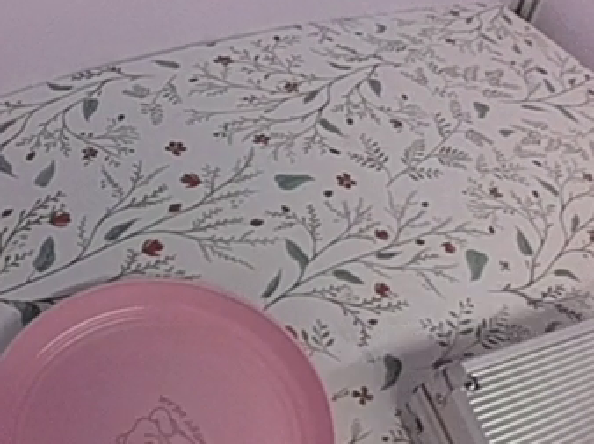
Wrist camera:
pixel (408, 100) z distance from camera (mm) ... 596
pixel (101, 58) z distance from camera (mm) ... 538
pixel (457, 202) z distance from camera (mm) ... 503
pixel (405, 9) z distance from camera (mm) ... 743
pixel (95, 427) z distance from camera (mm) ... 308
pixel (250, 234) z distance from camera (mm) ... 434
